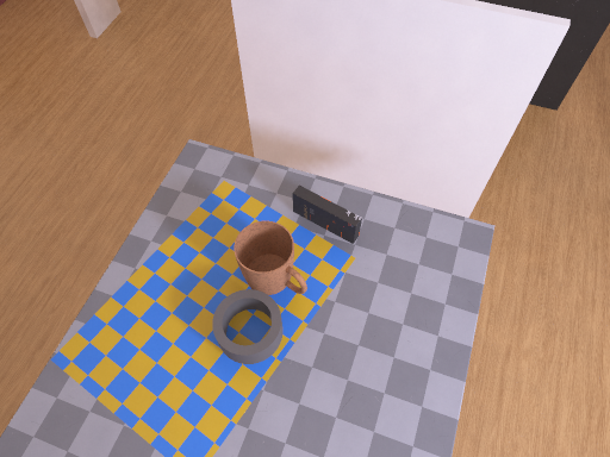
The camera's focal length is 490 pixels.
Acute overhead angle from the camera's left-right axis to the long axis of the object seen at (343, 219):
33 degrees
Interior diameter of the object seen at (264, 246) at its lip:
0.088 m
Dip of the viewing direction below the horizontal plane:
59 degrees
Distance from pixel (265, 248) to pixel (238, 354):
0.195 m
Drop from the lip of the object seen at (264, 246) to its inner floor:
0.095 m
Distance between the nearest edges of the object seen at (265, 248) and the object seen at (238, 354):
0.009 m
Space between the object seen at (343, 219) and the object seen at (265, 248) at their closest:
0.084 m
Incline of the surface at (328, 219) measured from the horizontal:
89 degrees
